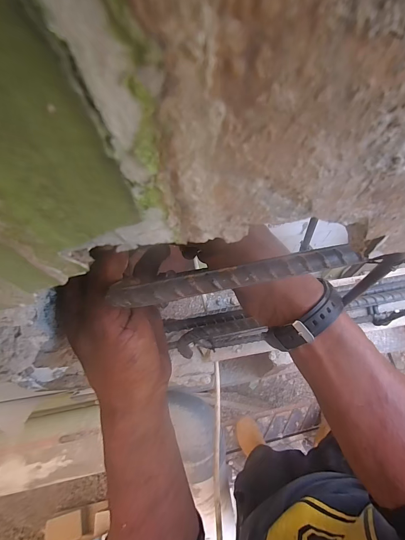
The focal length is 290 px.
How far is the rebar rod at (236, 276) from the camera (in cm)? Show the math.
Edges: (106, 298), (362, 258)
True span ≈ 13.7 cm
Span in the image = √((362 − 106)² + (298 − 258)²) = 259 px
Distance = focal length × true span ÷ span in the image = 290 × 13.7 ÷ 259 = 15.3 cm
